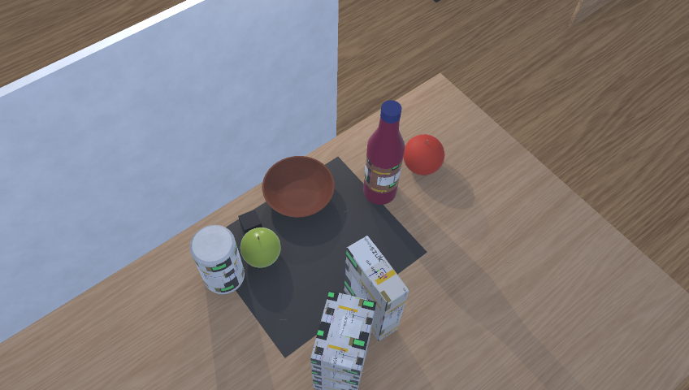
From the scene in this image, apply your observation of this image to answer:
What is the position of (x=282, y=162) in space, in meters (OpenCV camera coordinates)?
(-0.111, -0.059, 1.056)

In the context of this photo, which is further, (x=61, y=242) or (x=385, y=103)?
(x=61, y=242)

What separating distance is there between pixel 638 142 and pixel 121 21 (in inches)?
80.15

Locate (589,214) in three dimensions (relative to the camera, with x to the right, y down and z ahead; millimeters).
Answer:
(433, 34, 1049)

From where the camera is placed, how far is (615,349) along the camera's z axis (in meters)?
0.925

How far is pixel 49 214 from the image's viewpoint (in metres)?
1.301

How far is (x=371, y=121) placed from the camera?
114.5cm

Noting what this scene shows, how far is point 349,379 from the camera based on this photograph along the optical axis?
784 mm

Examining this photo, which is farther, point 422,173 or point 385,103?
point 422,173

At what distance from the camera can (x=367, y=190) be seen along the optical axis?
3.382ft

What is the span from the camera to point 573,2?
250.7cm

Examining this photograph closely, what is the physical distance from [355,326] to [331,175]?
0.344 metres

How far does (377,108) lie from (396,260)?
1.269 metres

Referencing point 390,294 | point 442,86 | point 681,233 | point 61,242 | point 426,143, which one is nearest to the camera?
point 390,294

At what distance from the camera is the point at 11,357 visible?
2.948ft

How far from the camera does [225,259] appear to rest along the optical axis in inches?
33.85

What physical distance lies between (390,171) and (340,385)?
1.116ft
